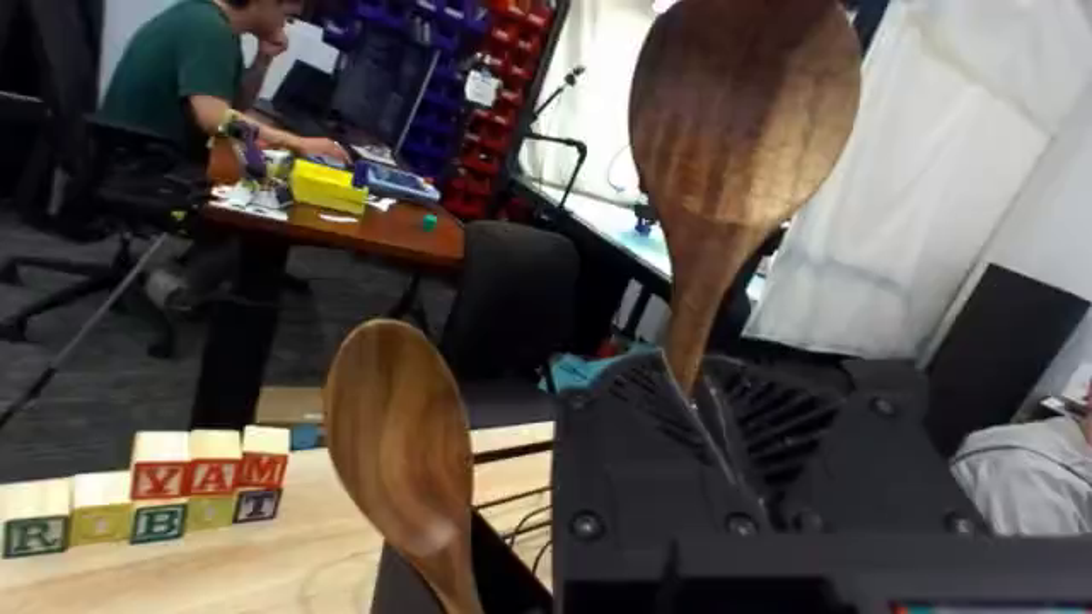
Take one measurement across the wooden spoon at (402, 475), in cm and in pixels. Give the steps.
Actual span ≈ 9.6 cm
Edges: (385, 321), (412, 564)
Span in pixels = √((412 - 385)² + (564 - 321)²) = 244 px
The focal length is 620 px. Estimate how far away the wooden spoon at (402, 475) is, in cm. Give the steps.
Distance = focal length · actual span / span in pixels = 620 · 9.6 / 244 = 24.4 cm
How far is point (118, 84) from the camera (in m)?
1.90
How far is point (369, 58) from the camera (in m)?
2.53
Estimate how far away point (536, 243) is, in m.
1.64
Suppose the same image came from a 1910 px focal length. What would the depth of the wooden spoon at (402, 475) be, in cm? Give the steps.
Distance = focal length · actual span / span in pixels = 1910 · 9.6 / 244 = 75.1 cm
